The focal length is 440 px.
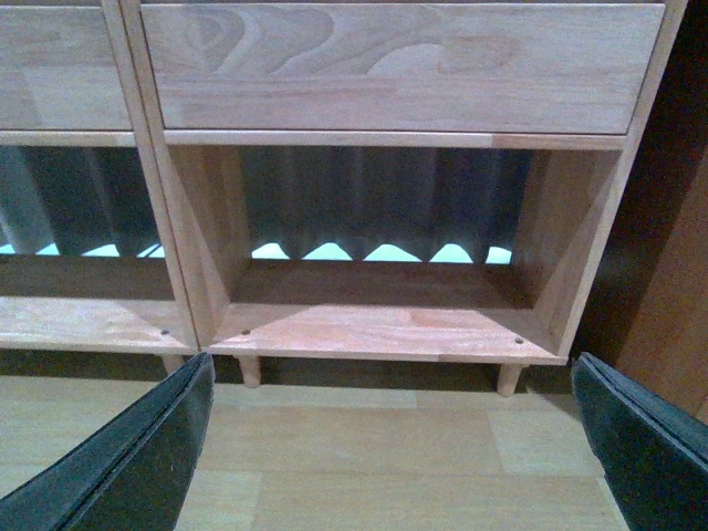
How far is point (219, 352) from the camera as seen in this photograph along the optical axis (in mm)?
718

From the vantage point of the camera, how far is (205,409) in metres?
0.096

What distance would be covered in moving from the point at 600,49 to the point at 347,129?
0.898 ft

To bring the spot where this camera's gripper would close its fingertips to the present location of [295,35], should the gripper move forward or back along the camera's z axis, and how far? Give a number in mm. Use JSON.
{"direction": "forward", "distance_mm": 349}

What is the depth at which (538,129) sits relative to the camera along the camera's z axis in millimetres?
492

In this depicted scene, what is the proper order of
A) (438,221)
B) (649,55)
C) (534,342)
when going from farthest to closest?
(438,221)
(534,342)
(649,55)

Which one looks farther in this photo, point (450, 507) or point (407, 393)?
point (407, 393)

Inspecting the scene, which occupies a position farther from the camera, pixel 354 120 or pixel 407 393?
pixel 407 393

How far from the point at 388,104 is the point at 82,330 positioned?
63.3cm

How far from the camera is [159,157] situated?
530 millimetres

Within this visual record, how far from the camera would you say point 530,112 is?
0.481m

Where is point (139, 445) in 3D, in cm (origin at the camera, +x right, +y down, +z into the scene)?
(-3.5, 2.9, 7.2)

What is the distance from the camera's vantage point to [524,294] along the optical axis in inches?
32.35

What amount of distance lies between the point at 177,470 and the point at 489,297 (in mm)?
801

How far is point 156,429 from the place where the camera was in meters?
0.076

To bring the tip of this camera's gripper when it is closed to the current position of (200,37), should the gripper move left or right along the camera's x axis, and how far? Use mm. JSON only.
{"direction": "left", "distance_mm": 168}

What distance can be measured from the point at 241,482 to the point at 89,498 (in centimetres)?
66.2

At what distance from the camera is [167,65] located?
0.476 m

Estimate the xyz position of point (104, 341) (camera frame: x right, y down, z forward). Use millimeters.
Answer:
(-411, 116, 721)

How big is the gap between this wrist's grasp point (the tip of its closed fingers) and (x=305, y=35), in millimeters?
441

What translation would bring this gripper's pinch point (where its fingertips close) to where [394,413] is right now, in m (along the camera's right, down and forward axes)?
(0.061, 0.222, 0.654)

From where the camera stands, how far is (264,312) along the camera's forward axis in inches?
31.40

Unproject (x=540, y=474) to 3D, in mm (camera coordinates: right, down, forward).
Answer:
(280, 306, 658)

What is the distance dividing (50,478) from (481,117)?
50.1cm

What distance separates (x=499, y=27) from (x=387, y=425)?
0.590 metres

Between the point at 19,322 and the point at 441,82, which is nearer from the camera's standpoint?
the point at 441,82

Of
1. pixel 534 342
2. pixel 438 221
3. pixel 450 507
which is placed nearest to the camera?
pixel 450 507
